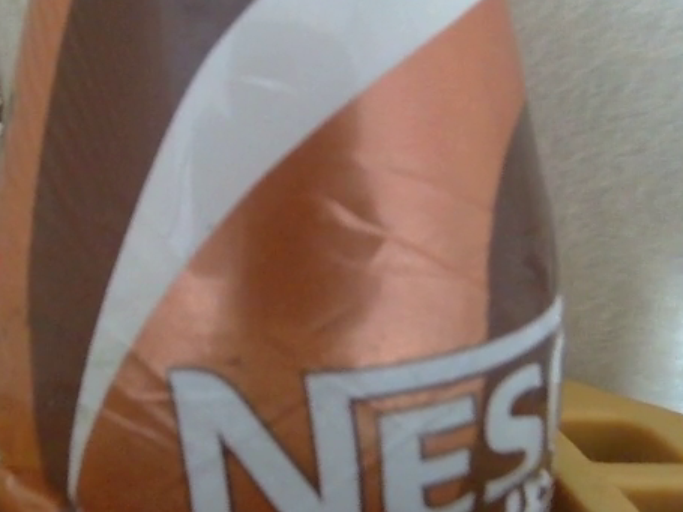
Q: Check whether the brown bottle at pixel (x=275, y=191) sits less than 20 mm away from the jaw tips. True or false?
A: false
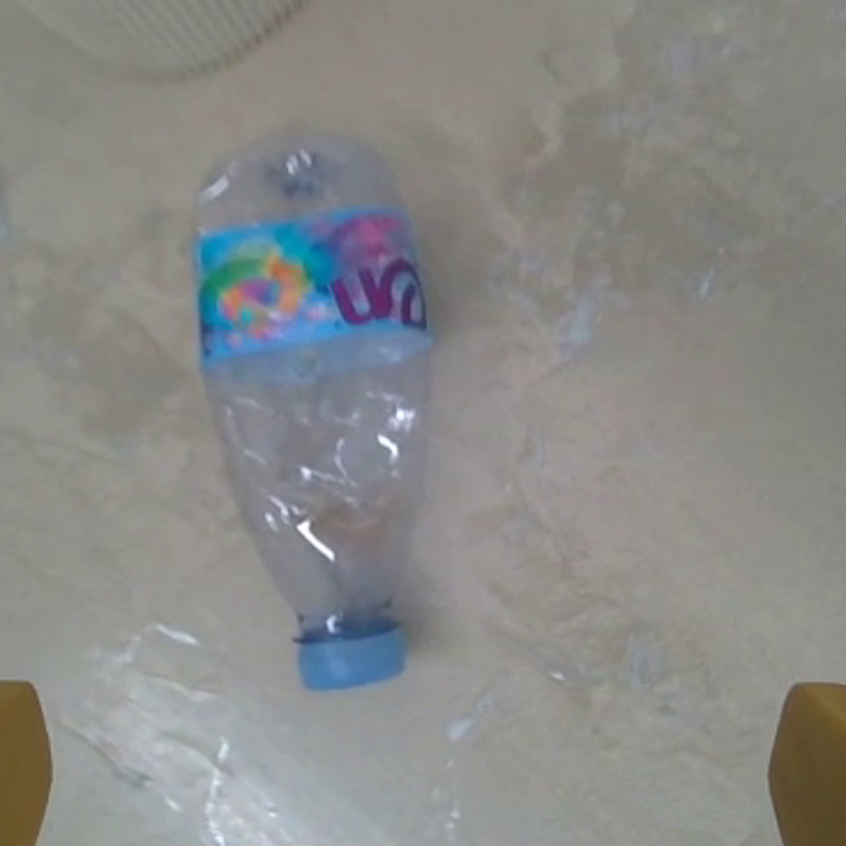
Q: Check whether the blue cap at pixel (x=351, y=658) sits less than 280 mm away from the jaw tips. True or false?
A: true
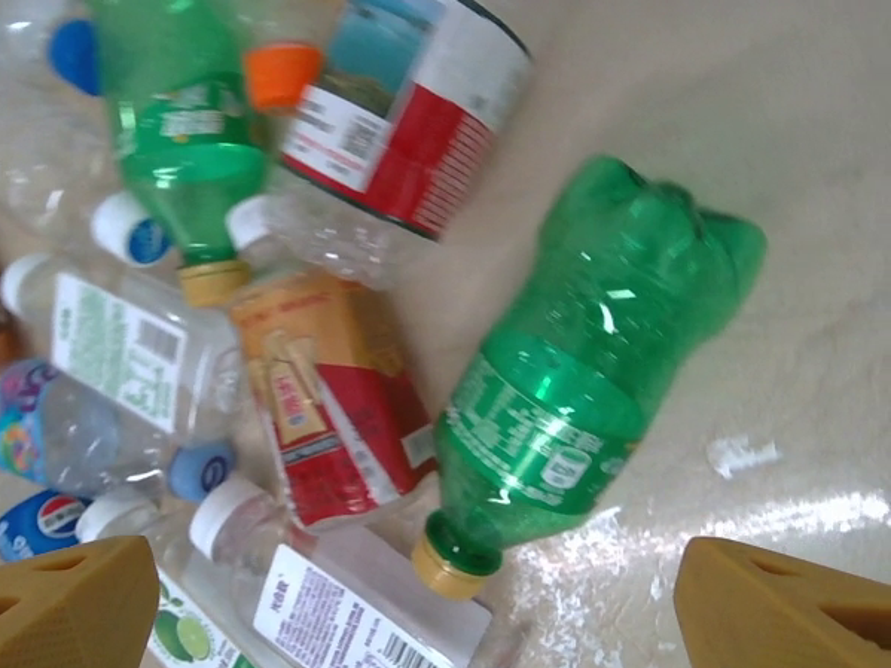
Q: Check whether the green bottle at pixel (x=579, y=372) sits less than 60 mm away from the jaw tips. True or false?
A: false
